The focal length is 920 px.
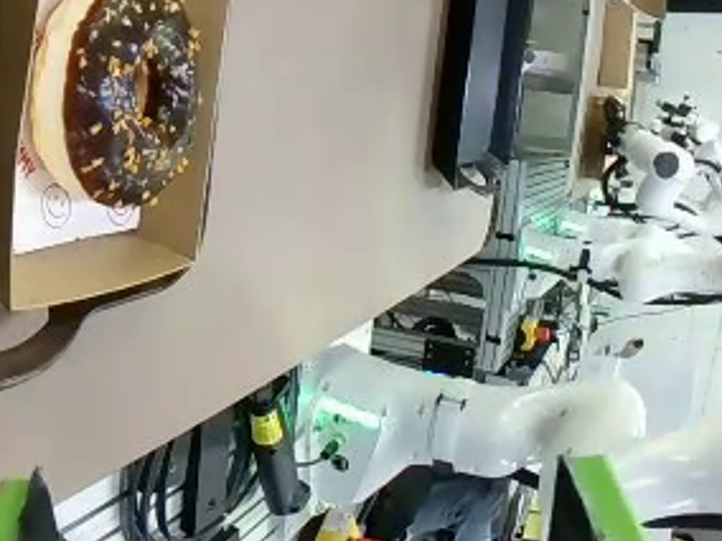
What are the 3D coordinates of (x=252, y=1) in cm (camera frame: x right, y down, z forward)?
(-5.9, -14.6, 48.5)

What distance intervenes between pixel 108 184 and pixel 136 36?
0.186ft

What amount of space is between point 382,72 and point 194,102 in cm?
34.3

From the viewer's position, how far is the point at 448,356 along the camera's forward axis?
9.045 ft

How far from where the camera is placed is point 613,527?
4.69 inches

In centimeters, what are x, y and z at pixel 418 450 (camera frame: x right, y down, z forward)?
(7.0, 22.1, 111.2)

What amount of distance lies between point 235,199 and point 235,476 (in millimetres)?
506

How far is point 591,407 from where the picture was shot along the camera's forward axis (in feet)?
3.45

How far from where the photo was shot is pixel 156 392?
46.3 centimetres

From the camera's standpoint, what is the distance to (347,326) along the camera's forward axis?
72.2cm

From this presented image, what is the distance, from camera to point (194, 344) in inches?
19.51

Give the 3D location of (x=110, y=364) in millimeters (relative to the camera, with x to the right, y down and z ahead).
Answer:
(-117, 45, 419)

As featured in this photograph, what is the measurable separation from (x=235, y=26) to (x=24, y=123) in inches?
7.65

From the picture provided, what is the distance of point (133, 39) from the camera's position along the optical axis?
0.33 meters

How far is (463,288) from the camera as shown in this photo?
2729 mm

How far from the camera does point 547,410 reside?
1.08 metres
